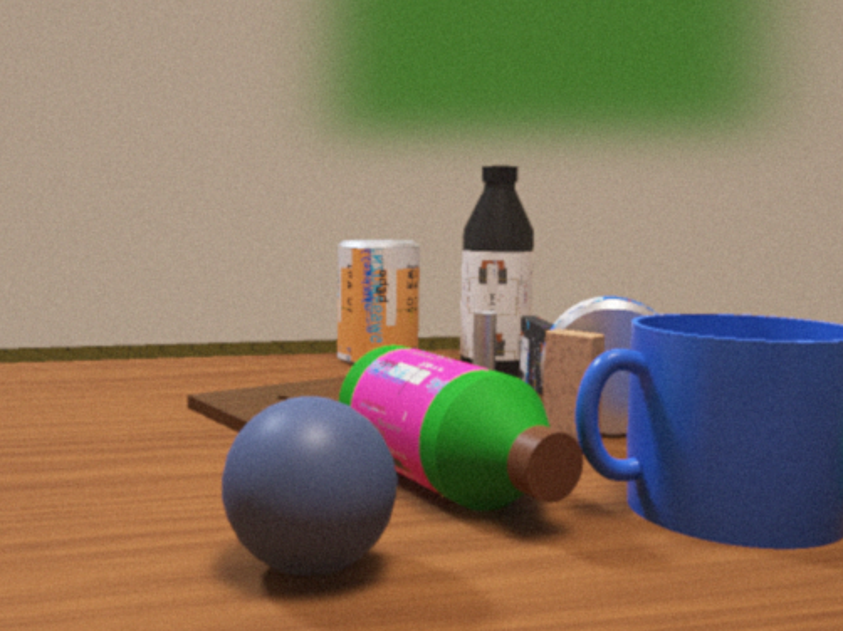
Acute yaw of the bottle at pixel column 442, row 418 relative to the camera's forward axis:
32 deg
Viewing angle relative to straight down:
83 deg
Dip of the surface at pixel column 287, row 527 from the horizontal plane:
80 deg
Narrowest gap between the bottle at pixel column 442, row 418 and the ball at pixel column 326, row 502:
0.042 metres
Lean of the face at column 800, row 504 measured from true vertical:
2 deg
